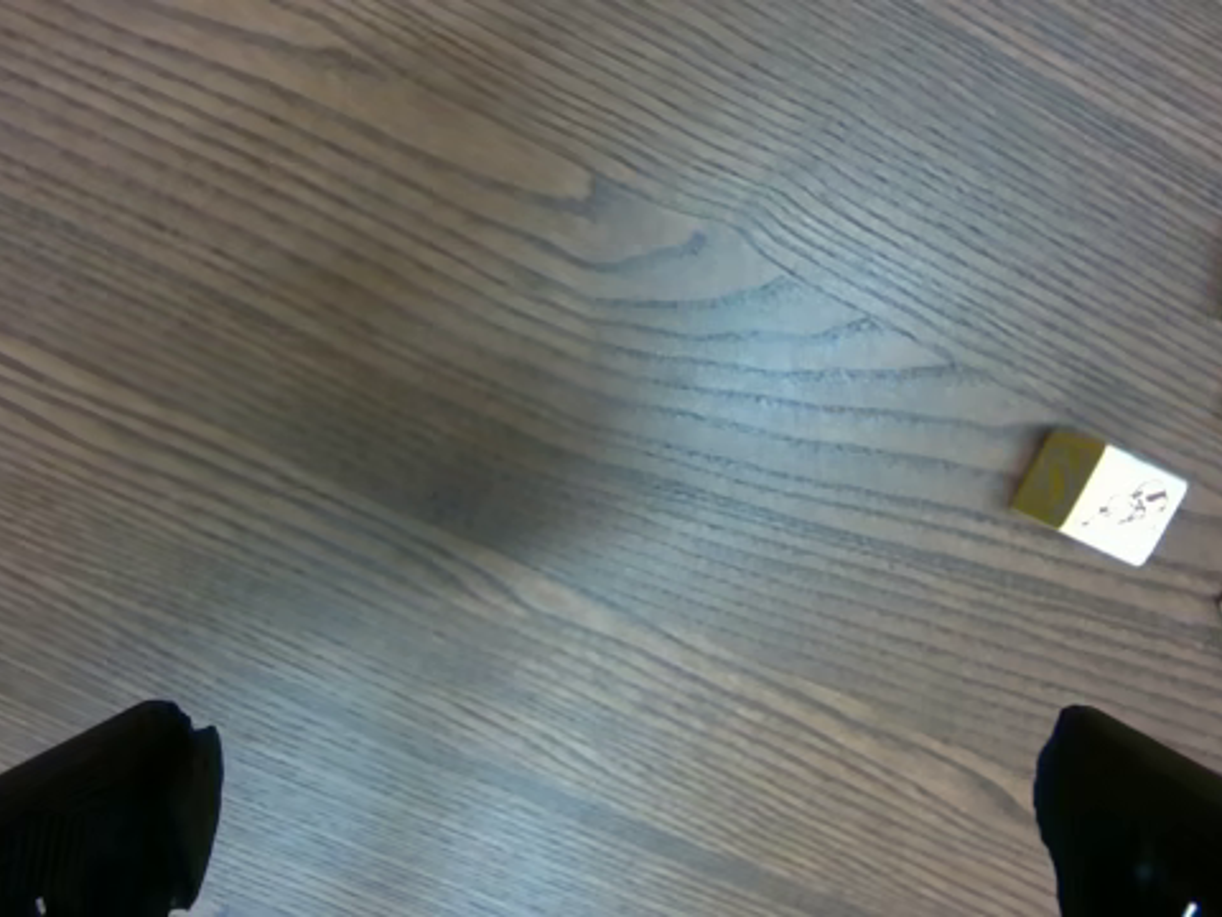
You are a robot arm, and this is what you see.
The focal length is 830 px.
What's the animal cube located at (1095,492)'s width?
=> 2.8 cm
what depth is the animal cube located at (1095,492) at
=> 25.0 cm
